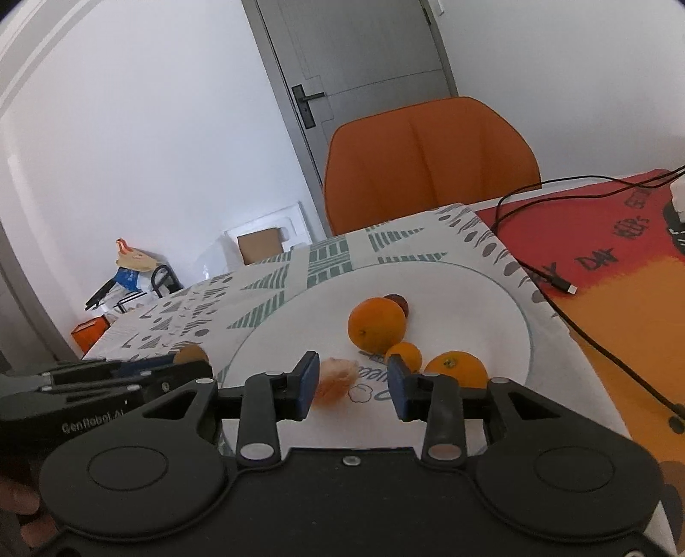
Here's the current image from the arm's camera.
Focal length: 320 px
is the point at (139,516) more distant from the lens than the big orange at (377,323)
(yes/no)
No

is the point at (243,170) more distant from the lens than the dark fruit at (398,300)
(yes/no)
Yes

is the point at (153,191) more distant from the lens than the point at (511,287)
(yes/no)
Yes

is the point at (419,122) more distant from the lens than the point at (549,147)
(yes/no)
No

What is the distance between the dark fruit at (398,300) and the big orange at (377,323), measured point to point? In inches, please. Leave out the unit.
1.3

